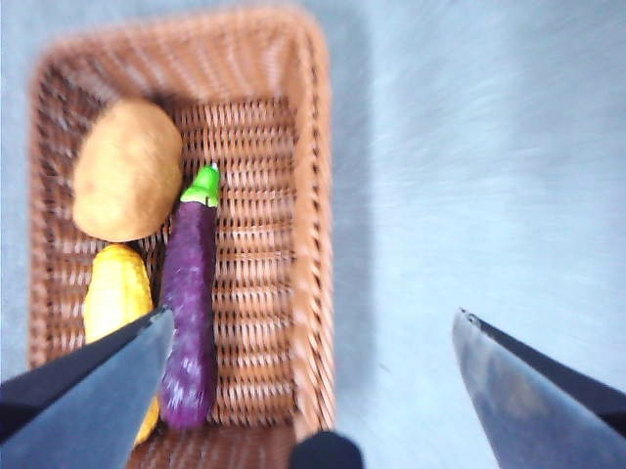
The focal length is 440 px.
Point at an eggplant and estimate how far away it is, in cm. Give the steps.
Pixel: (192, 302)
Opposite edges: (160, 295), (212, 296)
Apparent span = √((212 − 160)² + (296 − 295)²) = 52 px
Actual span ≈ 3.1 cm
Distance = focal length × actual span ÷ apparent span = 440 × 3.1 ÷ 52 = 26.2 cm
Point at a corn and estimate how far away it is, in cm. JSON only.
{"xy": [115, 294], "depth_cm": 27.3}
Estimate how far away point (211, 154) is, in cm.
30.6
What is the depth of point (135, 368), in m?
0.082
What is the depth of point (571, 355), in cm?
28.2
